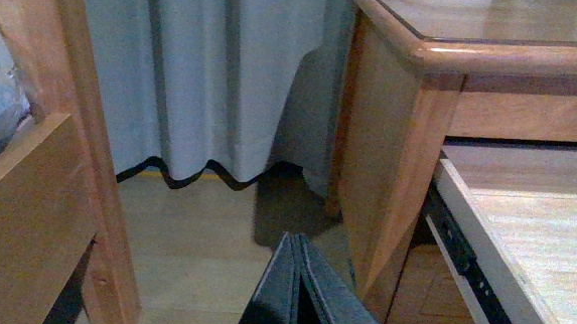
> Which side of the fingers is the open drawer located at (527, 220) on, and how far over in metres? Number only. Positive means right.
0.230
> Needed: the hand-frame displacement taking the fingertips to the black slide rail located at (481, 281). Measure in metres. Number only. Count right and up and forward as positive.
0.159, -0.152, 0.134
> How far is it, along the gripper's heading, from the fingertips to the open drawer located at (527, 220) in metres? Number only.
0.200
